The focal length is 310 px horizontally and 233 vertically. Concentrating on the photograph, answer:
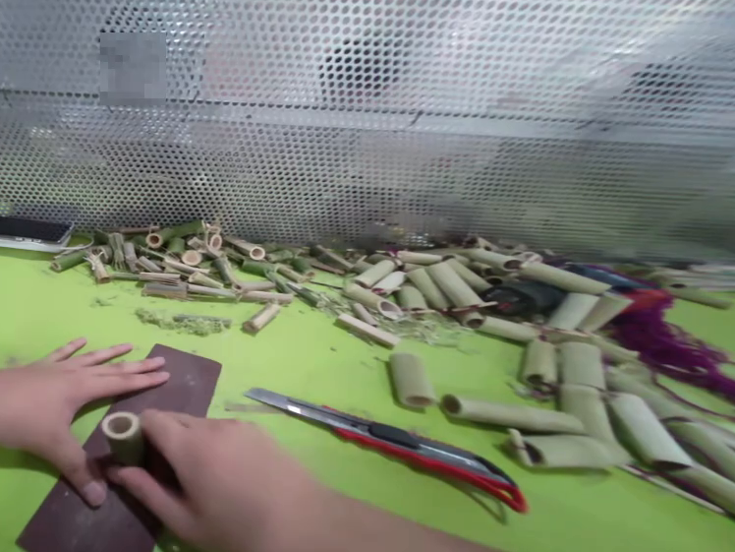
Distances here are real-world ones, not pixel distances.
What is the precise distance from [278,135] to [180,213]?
0.257 meters

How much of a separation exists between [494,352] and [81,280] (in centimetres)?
51.1

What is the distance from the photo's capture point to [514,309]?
1.874 ft

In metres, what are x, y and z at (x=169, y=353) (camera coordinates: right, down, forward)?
(-0.164, 0.108, 0.291)

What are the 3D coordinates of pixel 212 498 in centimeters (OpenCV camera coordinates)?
(-6.4, 15.9, 15.9)

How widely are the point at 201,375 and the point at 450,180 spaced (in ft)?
2.150

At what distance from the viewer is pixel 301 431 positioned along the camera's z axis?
0.289 m

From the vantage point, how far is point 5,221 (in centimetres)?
39.9

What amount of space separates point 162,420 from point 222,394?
10.6cm

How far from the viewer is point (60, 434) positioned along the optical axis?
0.145 metres

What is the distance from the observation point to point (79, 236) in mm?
406

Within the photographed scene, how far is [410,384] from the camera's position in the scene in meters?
0.385

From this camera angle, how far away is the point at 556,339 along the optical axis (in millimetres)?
576

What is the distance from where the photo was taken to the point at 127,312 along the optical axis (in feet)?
1.019

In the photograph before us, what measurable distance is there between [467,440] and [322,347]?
13.8cm

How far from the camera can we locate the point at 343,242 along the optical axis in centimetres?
76.4

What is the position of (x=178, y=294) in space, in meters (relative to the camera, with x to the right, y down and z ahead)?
(-0.197, 0.031, 0.372)
